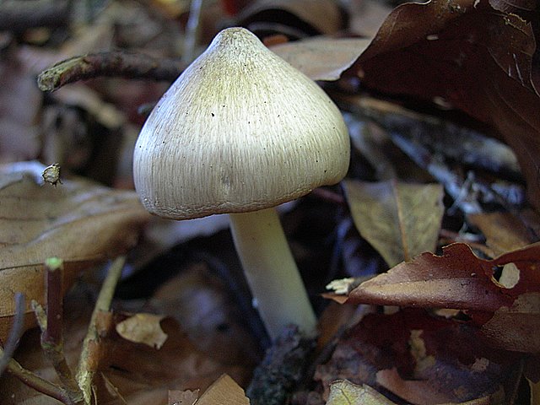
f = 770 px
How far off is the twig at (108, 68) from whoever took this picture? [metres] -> 0.19 m
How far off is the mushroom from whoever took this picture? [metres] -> 0.15 m
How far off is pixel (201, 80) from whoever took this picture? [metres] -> 0.16 m
